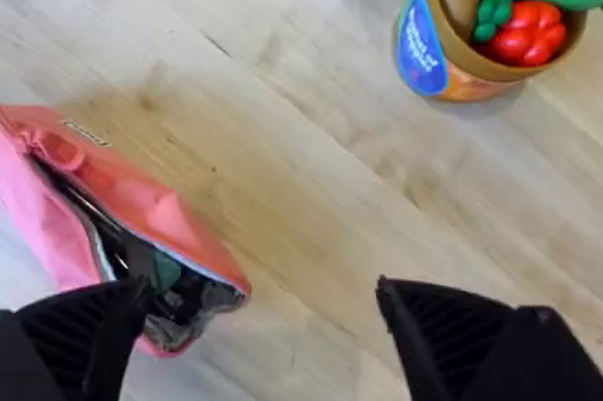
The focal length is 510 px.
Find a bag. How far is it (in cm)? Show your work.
Position in the image: (109, 227)
Opposite edges: (55, 281), (139, 170)
Size in the image = sqrt((139 - 55)**2 + (281 - 170)**2) = 139 px
Physical size ~ 10.0 cm
Distance from the camera = focal length * physical size / size in the image = 510 * 10.0 / 139 = 36.7 cm
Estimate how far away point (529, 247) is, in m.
0.494
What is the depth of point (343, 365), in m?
0.443
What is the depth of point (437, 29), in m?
0.405
